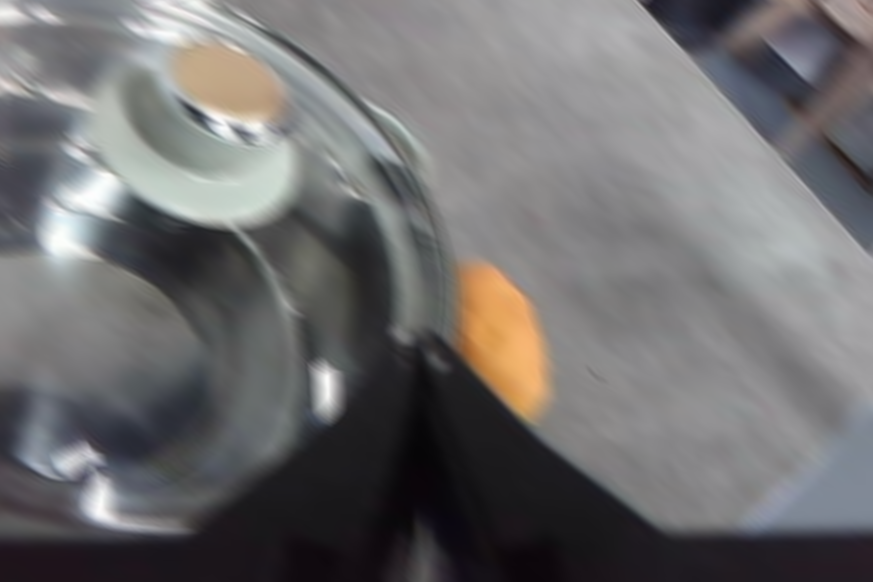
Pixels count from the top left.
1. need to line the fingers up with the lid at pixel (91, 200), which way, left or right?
left
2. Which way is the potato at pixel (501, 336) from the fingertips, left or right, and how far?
right by 4.5 centimetres
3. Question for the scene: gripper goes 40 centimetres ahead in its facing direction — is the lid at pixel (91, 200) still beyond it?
no
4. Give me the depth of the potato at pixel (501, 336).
48.7 centimetres
